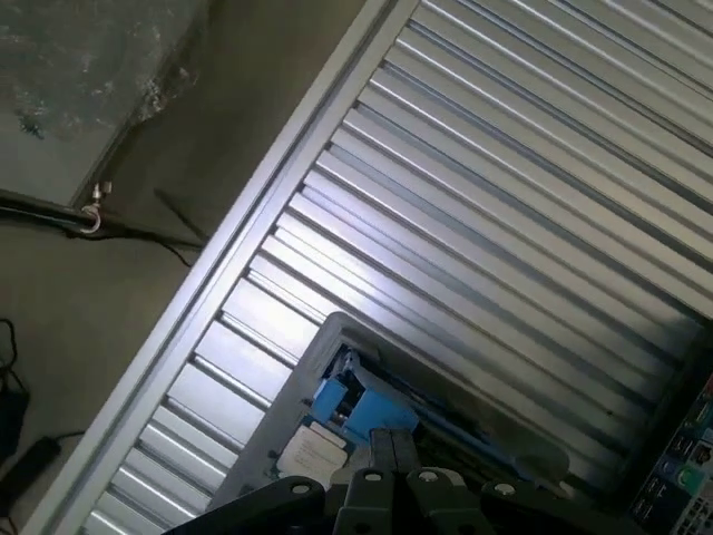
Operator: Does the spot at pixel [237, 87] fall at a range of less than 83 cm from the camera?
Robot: No.
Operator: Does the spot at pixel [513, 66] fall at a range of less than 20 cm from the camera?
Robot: No.
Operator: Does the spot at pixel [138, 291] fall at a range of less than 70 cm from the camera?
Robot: No.
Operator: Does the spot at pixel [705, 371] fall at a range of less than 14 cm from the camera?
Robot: No.
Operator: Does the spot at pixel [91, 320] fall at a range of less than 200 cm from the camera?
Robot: Yes.
